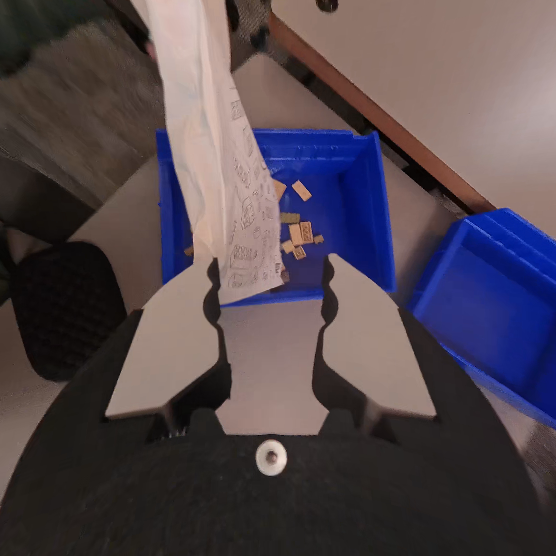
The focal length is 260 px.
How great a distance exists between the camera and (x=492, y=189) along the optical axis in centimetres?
40.9

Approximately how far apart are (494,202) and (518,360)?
0.268 m

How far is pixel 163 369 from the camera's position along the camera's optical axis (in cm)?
7.0

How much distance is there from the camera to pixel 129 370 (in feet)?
0.227

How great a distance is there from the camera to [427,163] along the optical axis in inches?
16.50

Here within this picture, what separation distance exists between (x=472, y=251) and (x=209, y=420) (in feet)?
1.759

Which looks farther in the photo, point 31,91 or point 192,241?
point 31,91

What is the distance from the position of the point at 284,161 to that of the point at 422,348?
0.362 m

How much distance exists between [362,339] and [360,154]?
0.366 meters

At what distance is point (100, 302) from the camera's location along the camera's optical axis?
1.153 ft

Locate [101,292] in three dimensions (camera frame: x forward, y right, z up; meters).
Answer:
(0.353, -0.246, -0.020)

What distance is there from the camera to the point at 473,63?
425 millimetres

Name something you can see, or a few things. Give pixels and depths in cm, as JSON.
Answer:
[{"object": "blue bin", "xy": [367, 179], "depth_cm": 36.7}]

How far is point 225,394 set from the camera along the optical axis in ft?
0.255

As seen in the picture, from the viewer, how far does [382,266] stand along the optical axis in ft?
1.136

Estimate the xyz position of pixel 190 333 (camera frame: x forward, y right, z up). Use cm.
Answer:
(8.1, -2.8, -1.7)

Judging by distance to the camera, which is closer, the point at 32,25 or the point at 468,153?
the point at 32,25

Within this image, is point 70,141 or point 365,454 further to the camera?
point 70,141
